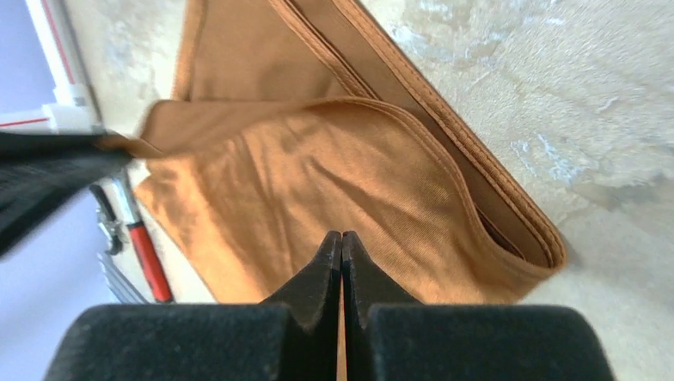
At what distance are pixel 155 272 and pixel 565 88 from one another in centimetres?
46.6

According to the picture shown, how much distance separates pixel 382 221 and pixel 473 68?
82 mm

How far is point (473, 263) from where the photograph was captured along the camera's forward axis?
15.4 centimetres

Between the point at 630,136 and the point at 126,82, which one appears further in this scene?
the point at 126,82

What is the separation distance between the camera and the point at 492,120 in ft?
0.447

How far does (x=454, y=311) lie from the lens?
0.109 feet

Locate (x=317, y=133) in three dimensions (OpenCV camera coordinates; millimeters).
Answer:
(-10, -30, 199)

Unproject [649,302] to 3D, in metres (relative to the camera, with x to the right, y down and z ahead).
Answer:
(0.103, 0.037, 0.118)

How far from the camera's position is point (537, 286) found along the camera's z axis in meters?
0.140

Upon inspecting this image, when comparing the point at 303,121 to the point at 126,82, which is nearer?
the point at 303,121

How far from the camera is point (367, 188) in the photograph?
184 millimetres

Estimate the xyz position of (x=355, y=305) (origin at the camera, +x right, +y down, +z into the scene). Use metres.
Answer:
(0.004, 0.023, 0.076)

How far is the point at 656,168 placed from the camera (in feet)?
0.352

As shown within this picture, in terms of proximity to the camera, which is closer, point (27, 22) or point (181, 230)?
point (181, 230)

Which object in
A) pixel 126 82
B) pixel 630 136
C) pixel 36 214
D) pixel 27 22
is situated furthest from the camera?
pixel 27 22

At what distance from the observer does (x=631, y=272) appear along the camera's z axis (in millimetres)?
119

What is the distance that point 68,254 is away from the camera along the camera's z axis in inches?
25.07

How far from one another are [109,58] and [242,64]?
22.9 centimetres

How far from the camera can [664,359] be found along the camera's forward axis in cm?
11.9

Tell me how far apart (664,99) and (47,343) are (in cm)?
87.0

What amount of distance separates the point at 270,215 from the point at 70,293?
61.3 cm

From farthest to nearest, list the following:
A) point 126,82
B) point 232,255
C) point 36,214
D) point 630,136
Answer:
1. point 126,82
2. point 232,255
3. point 36,214
4. point 630,136

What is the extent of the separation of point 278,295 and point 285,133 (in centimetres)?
14.5
